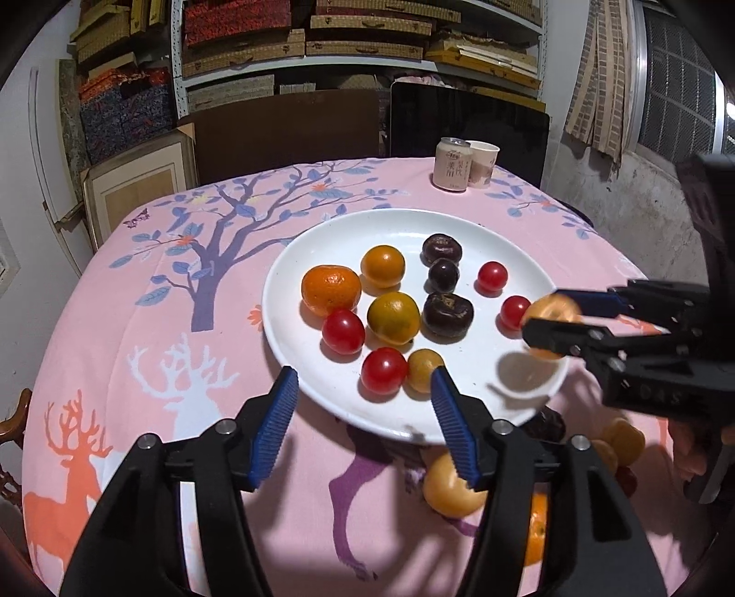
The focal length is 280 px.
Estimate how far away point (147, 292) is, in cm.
24.8
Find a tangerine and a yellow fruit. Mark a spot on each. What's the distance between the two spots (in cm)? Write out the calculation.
Tangerine: at (330, 289), depth: about 19.9 cm
Yellow fruit: at (394, 316), depth: about 18.8 cm
Difference in the image plane: about 4.8 cm
Depth difference = 19.9 - 18.8 = 1.1 cm
Distance = sqrt(difference in the image plane^2 + depth difference^2) = sqrt(4.8^2 + 1.1^2) = 4.9 cm
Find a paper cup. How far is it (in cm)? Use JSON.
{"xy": [483, 152], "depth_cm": 42.2}
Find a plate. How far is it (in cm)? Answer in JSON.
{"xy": [491, 365], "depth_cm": 19.6}
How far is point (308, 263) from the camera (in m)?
0.261
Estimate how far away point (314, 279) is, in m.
0.201
